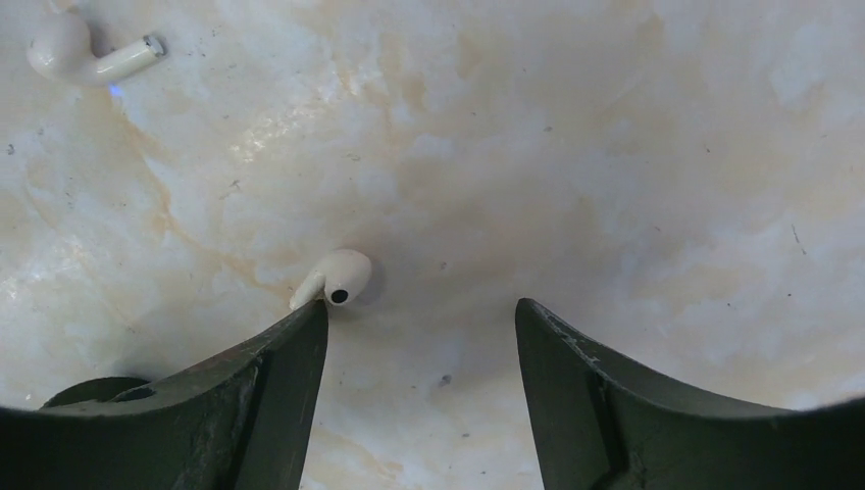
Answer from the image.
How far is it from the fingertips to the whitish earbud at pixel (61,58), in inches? About 4.9in.
